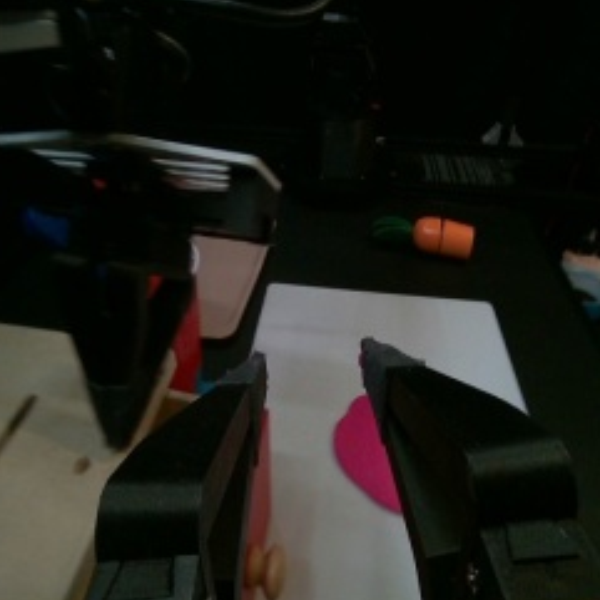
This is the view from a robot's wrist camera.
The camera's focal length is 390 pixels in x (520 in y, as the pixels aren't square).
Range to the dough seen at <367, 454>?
0.330 meters

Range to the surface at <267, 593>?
0.214 meters

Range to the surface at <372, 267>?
0.546 meters

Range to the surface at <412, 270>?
0.543 meters

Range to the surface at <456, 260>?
0.558 meters

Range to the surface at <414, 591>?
0.260 meters

